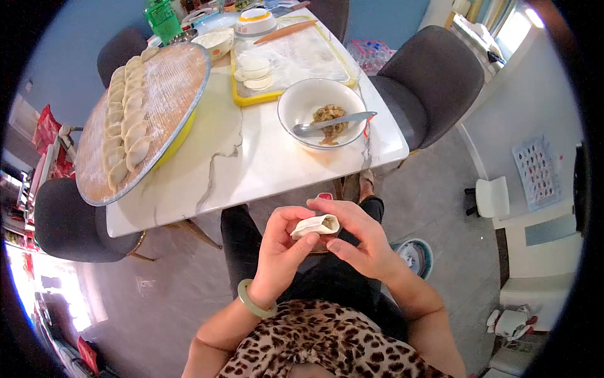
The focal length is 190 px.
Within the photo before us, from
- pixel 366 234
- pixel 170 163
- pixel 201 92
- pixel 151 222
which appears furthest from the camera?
pixel 170 163

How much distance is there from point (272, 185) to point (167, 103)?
0.785 feet

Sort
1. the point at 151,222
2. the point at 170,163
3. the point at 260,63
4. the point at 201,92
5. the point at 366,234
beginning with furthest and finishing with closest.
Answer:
the point at 260,63 > the point at 170,163 > the point at 151,222 > the point at 201,92 > the point at 366,234

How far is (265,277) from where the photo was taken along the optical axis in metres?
0.230

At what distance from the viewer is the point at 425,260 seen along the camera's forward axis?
2.509ft

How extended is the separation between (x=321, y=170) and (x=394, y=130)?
0.207 metres

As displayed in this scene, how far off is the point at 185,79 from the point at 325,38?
0.449 meters

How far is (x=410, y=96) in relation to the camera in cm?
69.3

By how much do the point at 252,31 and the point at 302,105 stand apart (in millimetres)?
361

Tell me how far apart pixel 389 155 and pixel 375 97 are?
0.519ft

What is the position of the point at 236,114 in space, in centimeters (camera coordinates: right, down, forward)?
(-12.8, -16.3, 39.3)

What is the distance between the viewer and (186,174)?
0.357 metres

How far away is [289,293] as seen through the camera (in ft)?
1.680

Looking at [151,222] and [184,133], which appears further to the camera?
[184,133]

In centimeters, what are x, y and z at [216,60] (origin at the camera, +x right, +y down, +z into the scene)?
(-22.6, -37.3, 44.3)

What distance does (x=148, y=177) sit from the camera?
1.152ft

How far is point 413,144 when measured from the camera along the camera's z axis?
29.07 inches

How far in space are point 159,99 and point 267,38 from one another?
15.39 inches

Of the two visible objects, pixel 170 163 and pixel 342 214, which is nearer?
pixel 342 214

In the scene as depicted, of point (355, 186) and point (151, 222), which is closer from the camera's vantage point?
point (151, 222)

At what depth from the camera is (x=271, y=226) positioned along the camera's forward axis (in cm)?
23.5

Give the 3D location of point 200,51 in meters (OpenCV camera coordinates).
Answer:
(-0.189, -0.276, 0.285)

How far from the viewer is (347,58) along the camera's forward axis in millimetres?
446
